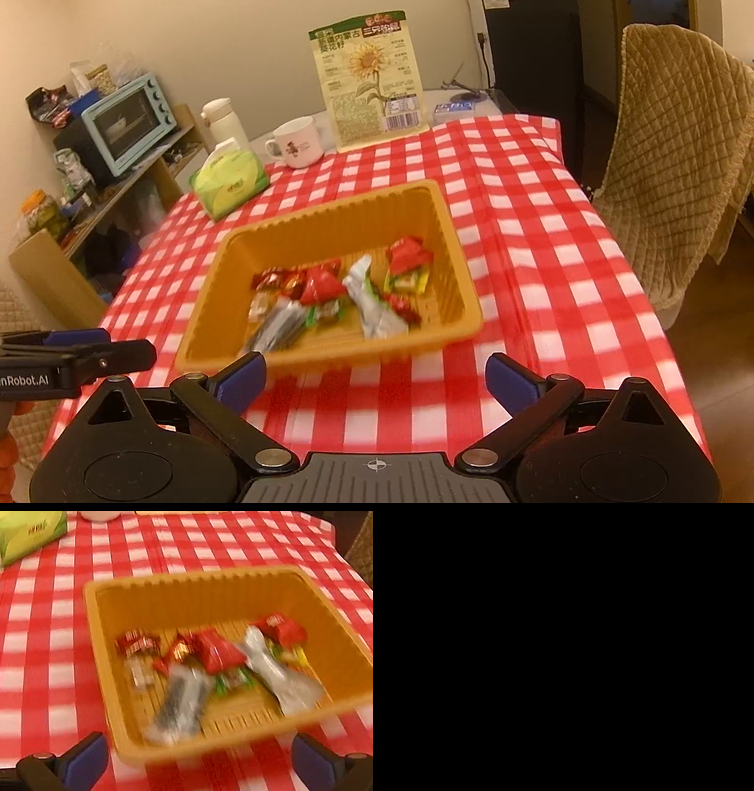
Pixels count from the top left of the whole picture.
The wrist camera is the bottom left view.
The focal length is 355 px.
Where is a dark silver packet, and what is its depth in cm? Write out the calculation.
Position in the image: (181, 705)
Edge pixels: (164, 700), (202, 715)
Size in pixels = √((202 − 164)² + (715 − 700)²) = 41 px
Actual size ≈ 3.8 cm
Distance from the camera = focal length × actual size / size in pixels = 355 × 3.8 / 41 = 32.9 cm
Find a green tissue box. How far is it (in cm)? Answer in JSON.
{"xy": [19, 529], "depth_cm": 45.4}
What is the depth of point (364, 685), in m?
0.350
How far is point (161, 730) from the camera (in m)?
0.306
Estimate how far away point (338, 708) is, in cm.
29.7
